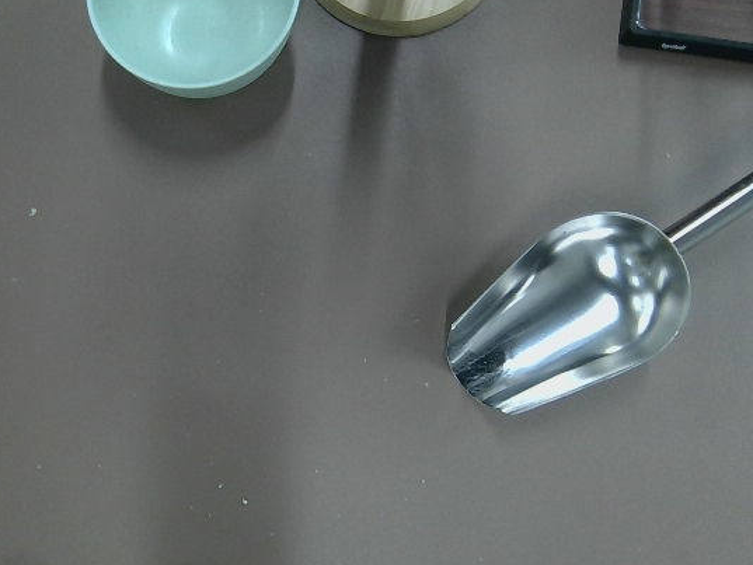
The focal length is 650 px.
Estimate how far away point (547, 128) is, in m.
0.444
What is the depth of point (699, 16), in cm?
43.2
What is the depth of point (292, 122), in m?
0.451
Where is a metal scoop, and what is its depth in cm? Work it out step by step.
Position in the image: (592, 300)
Edges: (579, 217), (639, 364)
Apparent size = √((639 - 579)² + (364 - 217)²) = 159 px
Actual size ≈ 9.8 cm
Distance from the camera = focal length · actual size / apparent size = 650 · 9.8 / 159 = 40.1 cm
